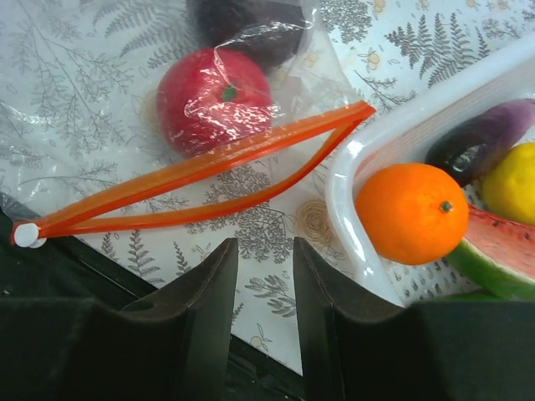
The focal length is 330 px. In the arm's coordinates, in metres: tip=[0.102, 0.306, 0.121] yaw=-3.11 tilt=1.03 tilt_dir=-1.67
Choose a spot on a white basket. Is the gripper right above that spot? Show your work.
White basket: at (480, 81)
Spot straight below the gripper: (236, 248)
Gap right in the image ~ 0.130 m
Gap up in the image ~ 0.097 m
Image right, in the arm's axes = (cos(yaw), sin(yaw)) = (cos(-3.11), sin(-3.11)) = (-1.000, -0.032)
Image up, in the arm's axes = (-sin(yaw), cos(yaw)) = (0.032, -1.000)
Move = gap right * image right + gap up * image up = 0.130 * (-1.000, -0.032) + 0.097 * (0.032, -1.000) = (-0.127, -0.101) m
New position = tip + move = (0.102, 0.306) + (-0.127, -0.101) = (-0.025, 0.205) m
Length of the move = sqrt((-0.127)**2 + (-0.101)**2) = 0.162 m
Lined up (within 0.02 m)? 0.162 >= 0.02, so no
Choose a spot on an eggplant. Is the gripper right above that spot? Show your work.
Eggplant: at (476, 145)
Spot straight below the gripper: (236, 248)
Gap right in the image ~ 0.183 m
Gap up in the image ~ 0.080 m
Image right, in the arm's axes = (cos(yaw), sin(yaw)) = (cos(-3.11), sin(-3.11)) = (-1.000, -0.032)
Image up, in the arm's axes = (-sin(yaw), cos(yaw)) = (0.032, -1.000)
Move = gap right * image right + gap up * image up = 0.183 * (-1.000, -0.032) + 0.080 * (0.032, -1.000) = (-0.180, -0.086) m
New position = tip + move = (0.102, 0.306) + (-0.180, -0.086) = (-0.078, 0.220) m
Length of the move = sqrt((-0.180)**2 + (-0.086)**2) = 0.199 m
Lined up (within 0.02 m)? 0.199 >= 0.02, so no
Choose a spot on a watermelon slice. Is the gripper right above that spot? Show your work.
Watermelon slice: at (495, 254)
Spot straight below the gripper: (236, 248)
Gap right in the image ~ 0.184 m
Gap up in the image ~ -0.004 m
Image right, in the arm's axes = (cos(yaw), sin(yaw)) = (cos(-3.11), sin(-3.11)) = (-1.000, -0.032)
Image up, in the arm's axes = (-sin(yaw), cos(yaw)) = (0.032, -1.000)
Move = gap right * image right + gap up * image up = 0.184 * (-1.000, -0.032) + (-0.004) * (0.032, -1.000) = (-0.184, -0.002) m
New position = tip + move = (0.102, 0.306) + (-0.184, -0.002) = (-0.082, 0.304) m
Length of the move = sqrt((-0.184)**2 + (-0.002)**2) = 0.184 m
Lined up (within 0.02 m)? 0.184 >= 0.02, so no
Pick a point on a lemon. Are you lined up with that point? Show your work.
Lemon: at (510, 184)
Spot straight below the gripper: (236, 248)
Gap right in the image ~ 0.220 m
Gap up in the image ~ 0.053 m
Image right, in the arm's axes = (cos(yaw), sin(yaw)) = (cos(-3.11), sin(-3.11)) = (-1.000, -0.032)
Image up, in the arm's axes = (-sin(yaw), cos(yaw)) = (0.032, -1.000)
Move = gap right * image right + gap up * image up = 0.220 * (-1.000, -0.032) + 0.053 * (0.032, -1.000) = (-0.218, -0.060) m
New position = tip + move = (0.102, 0.306) + (-0.218, -0.060) = (-0.116, 0.246) m
Length of the move = sqrt((-0.218)**2 + (-0.060)**2) = 0.226 m
Lined up (within 0.02 m)? 0.226 >= 0.02, so no
